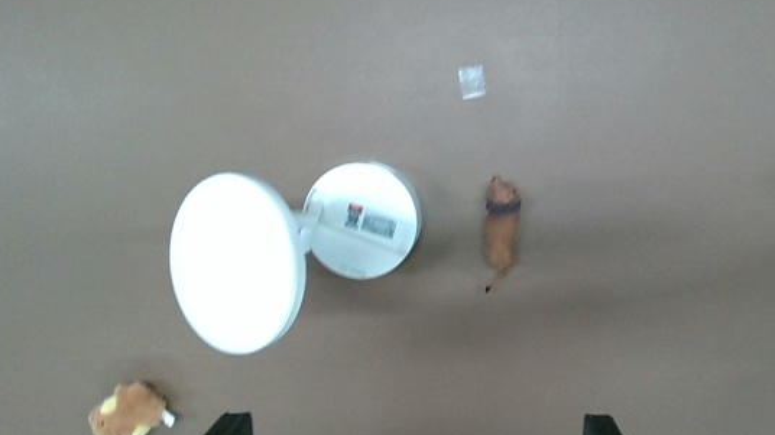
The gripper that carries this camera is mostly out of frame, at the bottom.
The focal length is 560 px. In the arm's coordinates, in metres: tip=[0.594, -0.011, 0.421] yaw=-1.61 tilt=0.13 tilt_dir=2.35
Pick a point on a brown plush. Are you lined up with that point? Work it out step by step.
Brown plush: at (503, 201)
Where the gripper would land: (481, 201)
Error right in the picture ≈ 0.023 m
Error up in the picture ≈ 0.010 m
Picture right, in the arm's axes = (cos(yaw), sin(yaw)) = (cos(-1.61), sin(-1.61)) = (-0.039, -0.999)
Picture up, in the arm's axes = (-sin(yaw), cos(yaw)) = (0.999, -0.039)
Move = error right · picture right + error up · picture up = 0.023 · (-0.039, -0.999) + 0.010 · (0.999, -0.039) = (0.009, -0.023) m
Goal = tip + move = (0.594, -0.011) + (0.009, -0.023) = (0.603, -0.034) m
Distance to move = √(0.009² + (-0.023)²) = 0.025 m
Lined up (within 0.02 m)? 0.025 ≥ 0.02, so no
